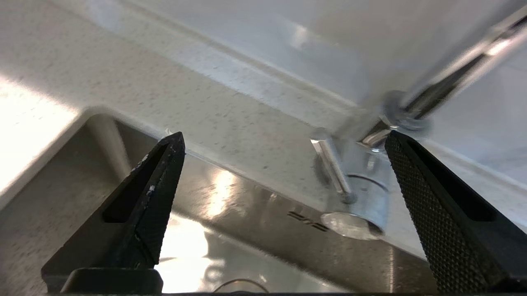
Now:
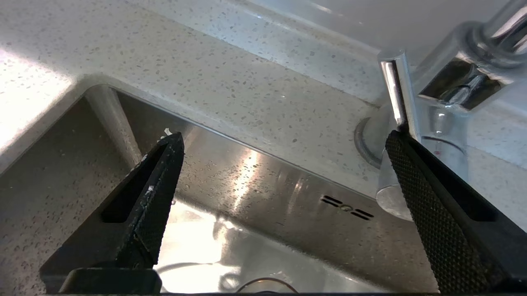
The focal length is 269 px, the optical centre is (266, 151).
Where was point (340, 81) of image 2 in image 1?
[305, 116]
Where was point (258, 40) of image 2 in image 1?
[238, 79]
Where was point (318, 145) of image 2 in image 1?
[284, 171]
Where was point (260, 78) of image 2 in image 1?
[238, 111]
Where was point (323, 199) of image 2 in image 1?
[289, 213]
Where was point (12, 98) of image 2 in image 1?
[27, 128]
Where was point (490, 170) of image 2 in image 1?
hidden
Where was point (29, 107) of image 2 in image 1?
[41, 137]
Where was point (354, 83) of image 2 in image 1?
[317, 119]
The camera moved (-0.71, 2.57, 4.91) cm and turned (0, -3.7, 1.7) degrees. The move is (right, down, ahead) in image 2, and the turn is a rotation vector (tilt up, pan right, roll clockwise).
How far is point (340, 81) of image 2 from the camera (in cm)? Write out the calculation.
Match in image 1: (305, 116)
Lens distortion: small
Without the rotation = (305, 116) rotated by (0, 3.7, -1.7) degrees = (322, 114)
Shift in y = 114 - 81 = 33 px
Pixels from centre = 114 - 151 = -37 px
Depth = (focal length * move down - pixels from centre * move ahead) / shift = (269 * 2.57 - (-37) * 4.91) / 33 = (691.33 - (-181.67)) / 33 = 873 / 33 = 26.5 cm
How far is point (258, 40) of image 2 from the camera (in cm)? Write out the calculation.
Match in image 1: (238, 79)
Lens distortion: small
Without the rotation = (238, 79) rotated by (0, 3.7, -1.7) degrees = (253, 80)
Shift in y = 80 - 40 = 40 px
Pixels from centre = 80 - 151 = -71 px
Depth = (focal length * move down - pixels from centre * move ahead) / shift = (269 * 2.57 - (-71) * 4.91) / 40 = (691.33 - (-348.61)) / 40 = 1039.94 / 40 = 26.0 cm
